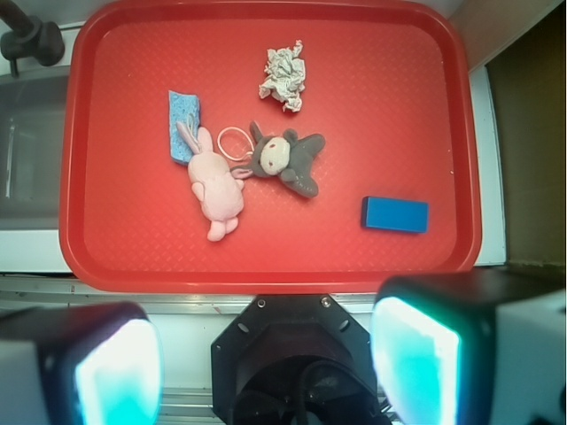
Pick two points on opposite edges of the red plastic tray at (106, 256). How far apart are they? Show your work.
True size ≈ 40.3 cm
Opposite edges: (64, 147), (474, 147)
Size in pixels = 474 - 64 = 410 px
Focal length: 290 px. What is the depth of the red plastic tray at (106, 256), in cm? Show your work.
Depth = focal length × true size / size in pixels = 290 × 40.3 / 410 = 28.5 cm
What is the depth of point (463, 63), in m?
0.29
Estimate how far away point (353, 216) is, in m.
0.29
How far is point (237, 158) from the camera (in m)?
0.29
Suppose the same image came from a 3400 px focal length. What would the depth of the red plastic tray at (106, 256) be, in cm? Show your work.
Depth = focal length × true size / size in pixels = 3400 × 40.3 / 410 = 334.2 cm
